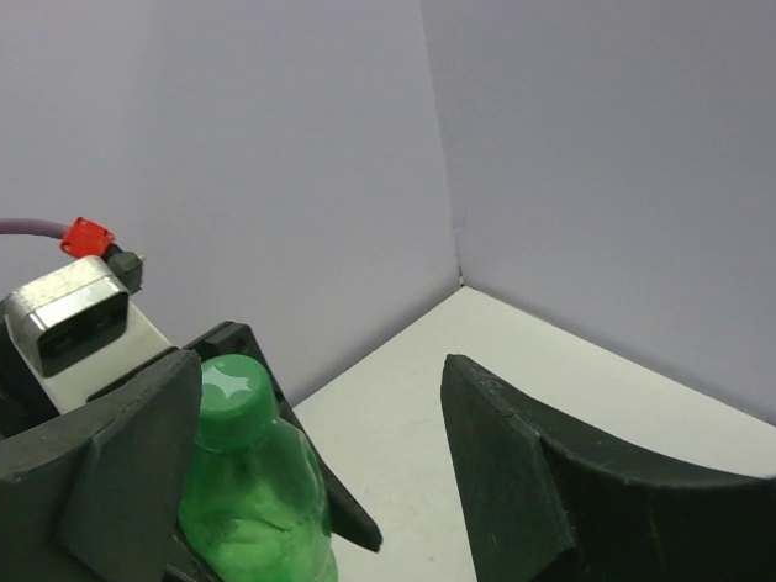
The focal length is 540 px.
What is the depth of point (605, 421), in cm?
78.0
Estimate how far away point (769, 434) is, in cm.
70.2
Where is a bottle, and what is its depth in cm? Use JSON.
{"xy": [252, 511], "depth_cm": 19.5}
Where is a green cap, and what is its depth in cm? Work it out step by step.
Pixel: (237, 401)
Endpoints: (235, 448), (241, 356)
Apparent size = √((241 − 235)² + (448 − 356)²) = 92 px
Physical size ≈ 3.2 cm
Depth = focal length × physical size / apparent size = 540 × 3.2 / 92 = 18.8 cm
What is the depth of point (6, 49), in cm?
55.1
